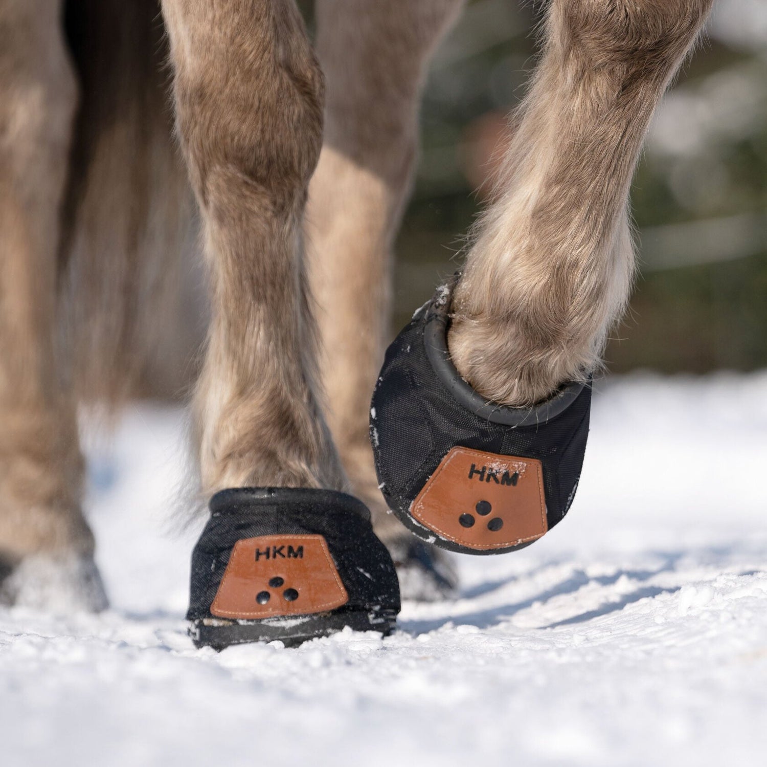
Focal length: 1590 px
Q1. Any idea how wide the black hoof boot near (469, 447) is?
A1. Somewhere near 13.5 cm.

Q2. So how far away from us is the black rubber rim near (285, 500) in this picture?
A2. 96.1 cm or so.

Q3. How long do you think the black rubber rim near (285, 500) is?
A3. It's about 9.4 cm long.

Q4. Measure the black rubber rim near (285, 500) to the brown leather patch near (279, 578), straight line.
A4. That's roughly 4.8 cm.

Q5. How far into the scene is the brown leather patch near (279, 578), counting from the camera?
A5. Approximately 94.5 cm.

